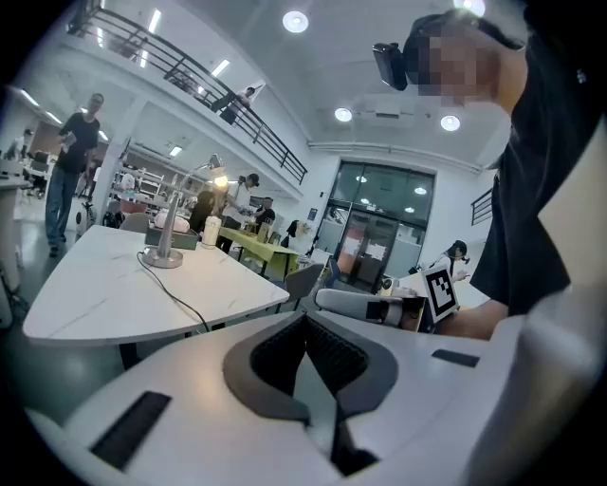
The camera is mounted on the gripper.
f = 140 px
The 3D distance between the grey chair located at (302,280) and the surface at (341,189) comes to 4.78m.
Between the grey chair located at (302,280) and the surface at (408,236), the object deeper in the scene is the surface at (408,236).
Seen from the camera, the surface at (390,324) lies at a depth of 0.15m.
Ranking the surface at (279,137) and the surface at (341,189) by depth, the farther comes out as the surface at (341,189).
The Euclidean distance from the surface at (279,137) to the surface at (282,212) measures 2.82m.
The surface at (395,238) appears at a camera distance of 4.08m.
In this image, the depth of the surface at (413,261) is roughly 3.75m.
